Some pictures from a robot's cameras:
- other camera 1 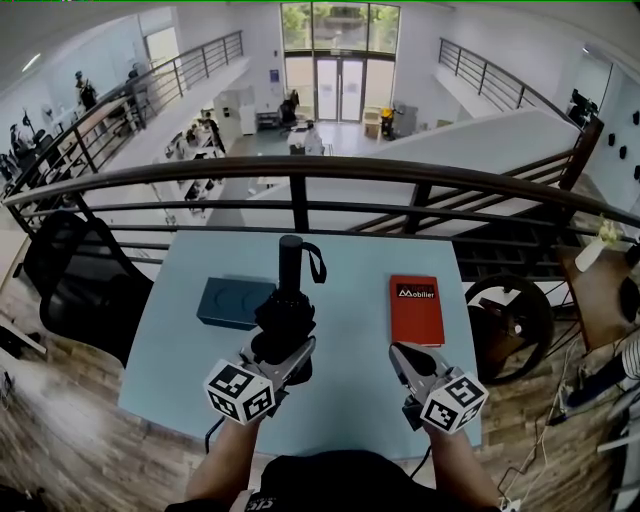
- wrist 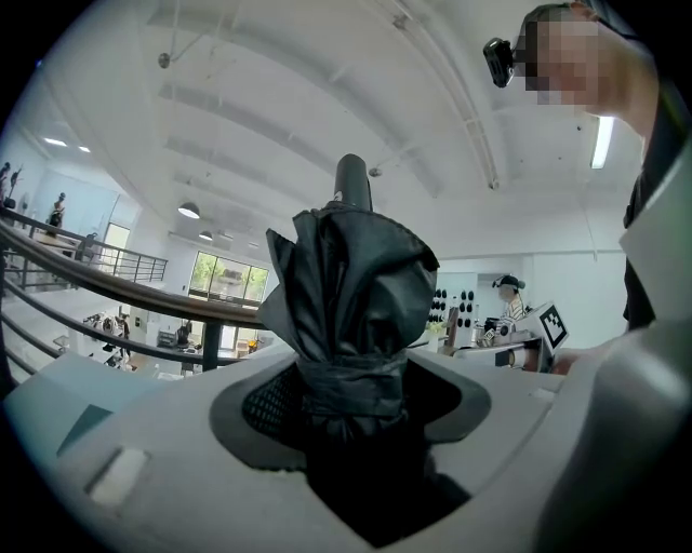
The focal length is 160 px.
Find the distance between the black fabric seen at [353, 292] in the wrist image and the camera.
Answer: about 0.3 feet
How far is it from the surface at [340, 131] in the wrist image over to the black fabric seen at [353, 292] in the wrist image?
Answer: about 10.8 feet
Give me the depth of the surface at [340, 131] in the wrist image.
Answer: about 7.5 feet
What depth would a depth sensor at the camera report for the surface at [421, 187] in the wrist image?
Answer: about 10.0 feet
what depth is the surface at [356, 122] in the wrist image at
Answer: about 6.7 feet
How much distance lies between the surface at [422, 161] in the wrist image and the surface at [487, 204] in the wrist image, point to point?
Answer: about 4.8 feet
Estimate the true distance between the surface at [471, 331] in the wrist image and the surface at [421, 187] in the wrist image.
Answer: about 12.4 feet
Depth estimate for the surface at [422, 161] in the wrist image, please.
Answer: about 7.9 feet
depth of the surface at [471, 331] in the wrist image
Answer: about 11.6 feet
